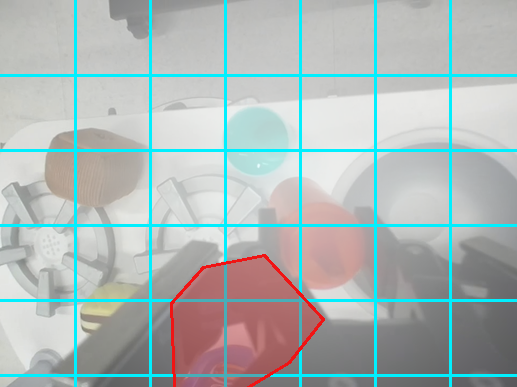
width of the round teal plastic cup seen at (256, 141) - 0.051 metres
